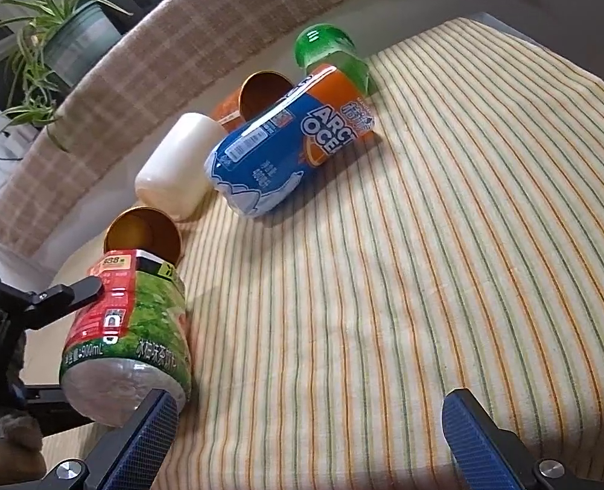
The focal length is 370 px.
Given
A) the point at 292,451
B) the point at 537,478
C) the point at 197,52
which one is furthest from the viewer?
the point at 197,52

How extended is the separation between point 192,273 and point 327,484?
0.688ft

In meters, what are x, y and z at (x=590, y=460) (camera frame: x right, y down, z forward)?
(0.120, 0.084, 0.098)

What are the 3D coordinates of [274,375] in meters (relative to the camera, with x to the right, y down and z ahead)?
(-0.015, 0.071, 0.192)

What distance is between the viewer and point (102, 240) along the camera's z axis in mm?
529

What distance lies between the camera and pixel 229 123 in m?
0.350

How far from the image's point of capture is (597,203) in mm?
143

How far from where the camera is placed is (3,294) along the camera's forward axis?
0.154 metres

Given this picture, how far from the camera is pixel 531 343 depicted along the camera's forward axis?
5.06 inches

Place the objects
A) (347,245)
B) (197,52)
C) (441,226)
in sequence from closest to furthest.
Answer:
(441,226) < (347,245) < (197,52)

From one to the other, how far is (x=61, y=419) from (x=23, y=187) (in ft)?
1.616

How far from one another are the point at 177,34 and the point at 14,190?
0.412m

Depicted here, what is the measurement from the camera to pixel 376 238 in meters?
0.213

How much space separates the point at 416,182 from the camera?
0.223 meters

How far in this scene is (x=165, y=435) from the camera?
97 mm

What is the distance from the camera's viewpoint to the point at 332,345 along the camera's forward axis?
0.186 m

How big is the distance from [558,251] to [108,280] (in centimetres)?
25.4

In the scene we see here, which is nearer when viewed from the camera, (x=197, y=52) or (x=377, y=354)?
(x=377, y=354)

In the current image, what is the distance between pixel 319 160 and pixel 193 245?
5.57 inches

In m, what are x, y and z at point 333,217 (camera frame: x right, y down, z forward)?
(0.021, -0.018, 0.246)

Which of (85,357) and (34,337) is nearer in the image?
(85,357)

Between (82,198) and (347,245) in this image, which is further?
(82,198)

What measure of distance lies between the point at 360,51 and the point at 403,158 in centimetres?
26.1
